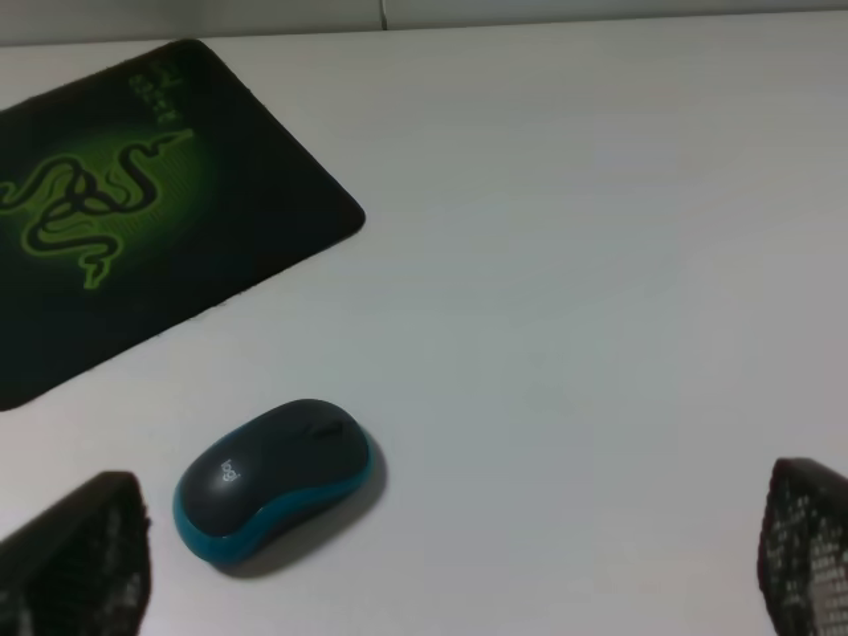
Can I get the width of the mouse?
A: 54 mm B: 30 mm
A

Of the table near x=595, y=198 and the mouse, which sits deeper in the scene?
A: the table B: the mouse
A

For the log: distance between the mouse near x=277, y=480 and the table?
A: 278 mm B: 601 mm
A

